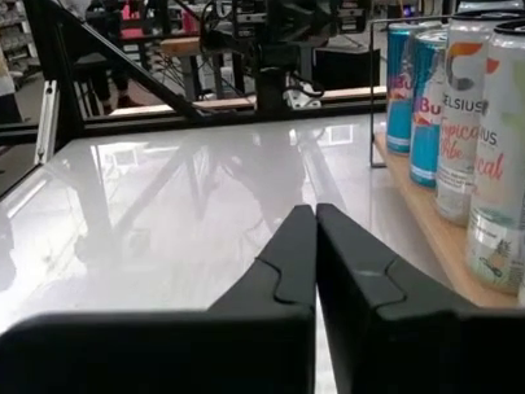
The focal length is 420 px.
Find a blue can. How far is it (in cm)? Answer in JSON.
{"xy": [431, 42], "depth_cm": 33.6}
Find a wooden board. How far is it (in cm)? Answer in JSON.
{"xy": [445, 233], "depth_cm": 31.6}
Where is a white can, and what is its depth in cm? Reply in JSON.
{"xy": [473, 23], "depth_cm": 27.5}
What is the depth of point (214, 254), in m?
0.391
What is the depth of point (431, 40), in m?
0.336
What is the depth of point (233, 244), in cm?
40.4
